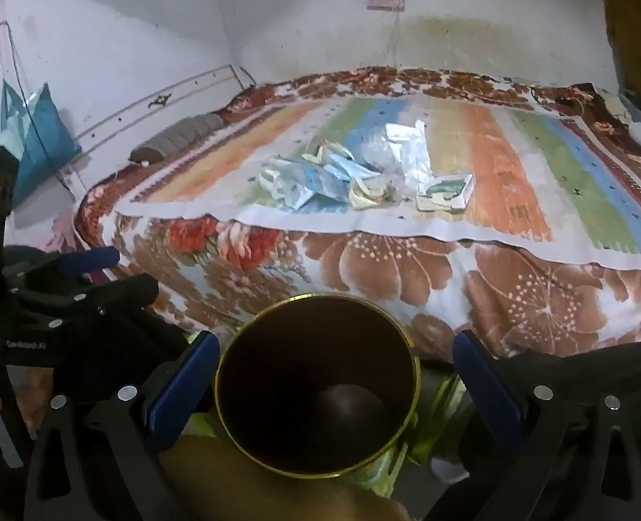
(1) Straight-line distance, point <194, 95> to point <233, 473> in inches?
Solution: 61.7 inches
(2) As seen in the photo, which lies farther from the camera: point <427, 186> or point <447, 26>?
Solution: point <447, 26>
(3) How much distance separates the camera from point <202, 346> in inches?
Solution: 4.3 inches
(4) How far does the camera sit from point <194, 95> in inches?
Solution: 48.1 inches
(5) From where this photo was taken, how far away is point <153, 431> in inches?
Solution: 2.7 inches
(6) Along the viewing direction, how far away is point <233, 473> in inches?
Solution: 10.0 inches
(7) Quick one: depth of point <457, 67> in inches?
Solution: 40.3 inches
